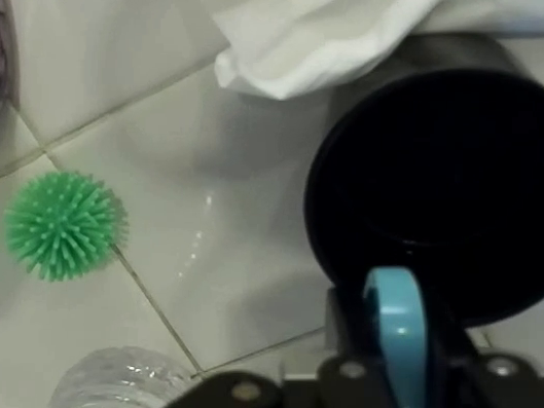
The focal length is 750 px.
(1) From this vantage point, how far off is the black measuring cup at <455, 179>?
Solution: Roughly 24.9cm.
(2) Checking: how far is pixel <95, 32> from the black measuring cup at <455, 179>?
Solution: Roughly 12.9cm.
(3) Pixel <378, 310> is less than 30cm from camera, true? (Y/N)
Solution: Y.
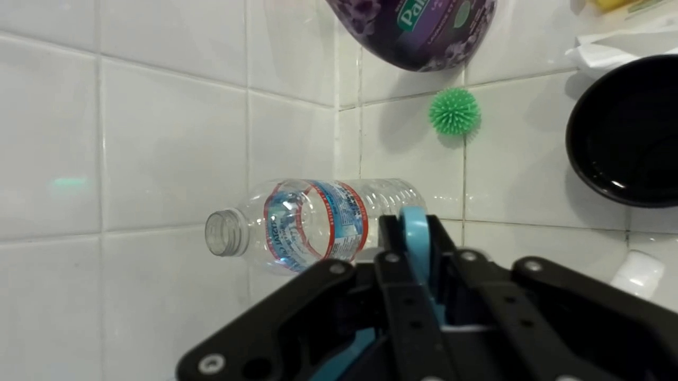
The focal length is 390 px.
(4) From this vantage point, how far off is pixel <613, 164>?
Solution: Roughly 24.8cm.
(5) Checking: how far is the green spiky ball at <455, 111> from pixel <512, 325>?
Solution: Roughly 24.0cm.
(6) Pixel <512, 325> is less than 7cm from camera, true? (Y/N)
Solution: N.
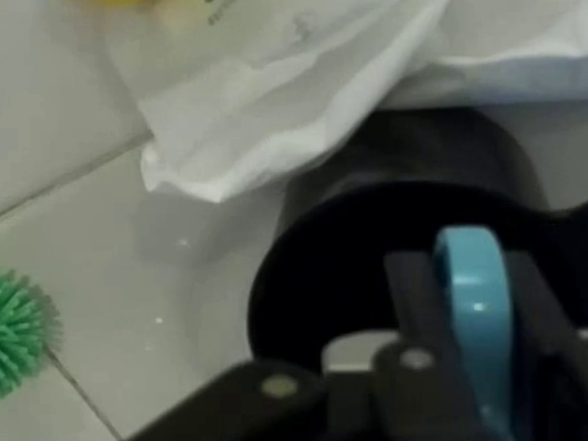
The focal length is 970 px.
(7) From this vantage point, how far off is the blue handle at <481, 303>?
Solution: Roughly 15.1cm.
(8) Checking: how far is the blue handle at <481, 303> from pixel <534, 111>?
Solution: Roughly 11.6cm.
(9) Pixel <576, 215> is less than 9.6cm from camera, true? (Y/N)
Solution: N.
